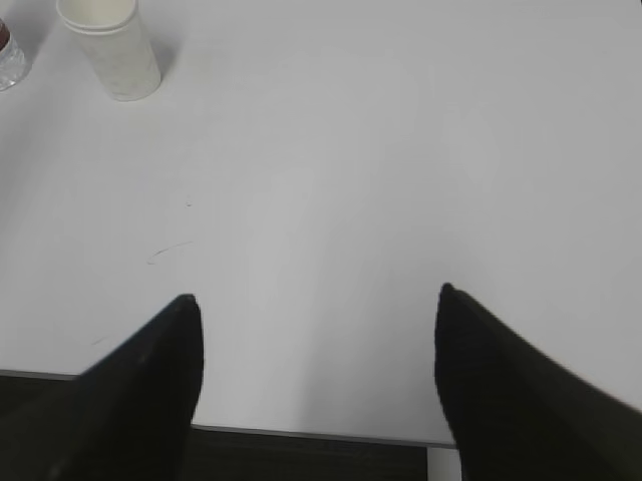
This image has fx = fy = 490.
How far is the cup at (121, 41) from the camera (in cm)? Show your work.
Real span ~ 5.4 cm
Opposite edges: (84, 54), (146, 34)
Span in the image = sqrt((146 - 84)**2 + (54 - 34)**2) = 65 px
Depth = focal length * real span / span in the image = 490 * 5.4 / 65 = 40.7 cm
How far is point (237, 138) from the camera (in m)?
0.44
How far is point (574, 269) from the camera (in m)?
0.37
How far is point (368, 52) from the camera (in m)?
0.50
